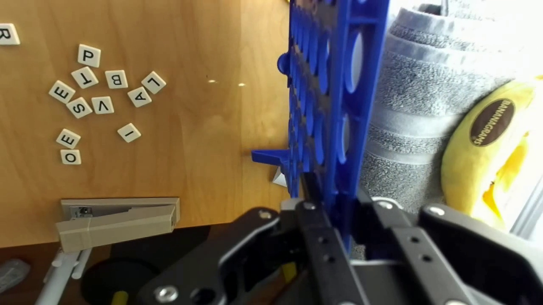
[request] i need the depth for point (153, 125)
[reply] 36.7 centimeters from the camera.
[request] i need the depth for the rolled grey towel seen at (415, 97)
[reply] 32.1 centimeters from the camera.
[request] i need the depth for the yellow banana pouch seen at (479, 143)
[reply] 33.1 centimeters from the camera.
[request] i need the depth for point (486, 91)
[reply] 33.1 centimeters from the camera.
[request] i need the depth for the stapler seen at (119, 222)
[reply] 37.1 centimeters from the camera.
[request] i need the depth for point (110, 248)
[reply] 135.0 centimeters from the camera.
